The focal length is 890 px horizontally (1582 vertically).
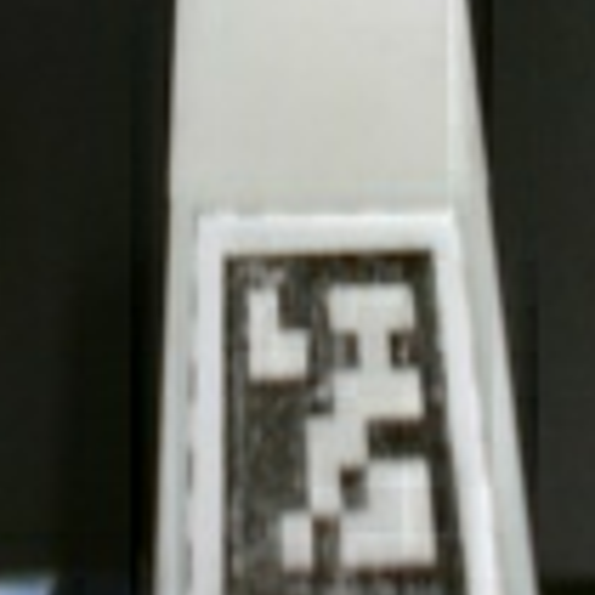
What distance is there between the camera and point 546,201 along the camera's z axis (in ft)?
0.403

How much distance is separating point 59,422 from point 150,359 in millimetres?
12

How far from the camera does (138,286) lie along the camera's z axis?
11.9cm

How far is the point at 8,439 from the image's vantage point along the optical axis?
11.2cm

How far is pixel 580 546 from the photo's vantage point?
10.8 centimetres

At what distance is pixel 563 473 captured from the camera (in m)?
0.111

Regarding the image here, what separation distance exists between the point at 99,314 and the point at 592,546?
0.063m

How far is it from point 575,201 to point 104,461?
0.215ft

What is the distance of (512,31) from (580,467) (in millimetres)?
40

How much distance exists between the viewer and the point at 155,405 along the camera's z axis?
11.3cm

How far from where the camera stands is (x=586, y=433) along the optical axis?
11.2cm

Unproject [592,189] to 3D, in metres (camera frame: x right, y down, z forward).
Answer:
(0.040, -0.008, 0.124)

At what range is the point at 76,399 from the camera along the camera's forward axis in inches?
4.48

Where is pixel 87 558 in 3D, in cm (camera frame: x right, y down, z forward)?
(-2.5, 1.7, 10.7)

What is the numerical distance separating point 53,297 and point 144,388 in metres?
0.015

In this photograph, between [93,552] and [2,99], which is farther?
[2,99]

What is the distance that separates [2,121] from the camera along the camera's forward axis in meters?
0.128

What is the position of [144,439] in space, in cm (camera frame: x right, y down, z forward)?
(-1.9, 1.0, 11.2)
